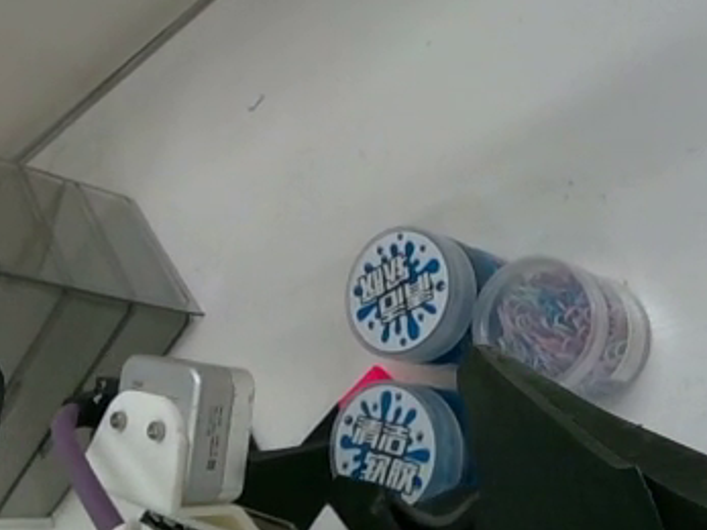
Is the point at x=329, y=380 nearer the camera than the point at x=265, y=143 is? Yes or no?
yes

I want to know how far the point at x=329, y=147 is from the camera. Report lengths in centimetres.
Maybe 53.7 cm.

How far does the point at x=483, y=204 lie from the point of view of this shot, in centimetres?
Approximately 44.9 cm.

Taking depth into account, what's the distance between the point at x=483, y=204 and the point at x=577, y=231, in centimetres?
Estimated: 5.7 cm.

What's the camera depth reading for the point at x=577, y=231, in centimetres?
41.0 cm from the camera.

What is the true 3D distance from the point at x=265, y=143 to the point at x=39, y=243, in centimetres?
That's roughly 17.5 cm.

Distance of the point at x=394, y=23 from camera < 29 cm? Yes or no?
no

what depth is the point at x=39, y=243 at
Report lengths in centimetres.
Roughly 52.9 cm.

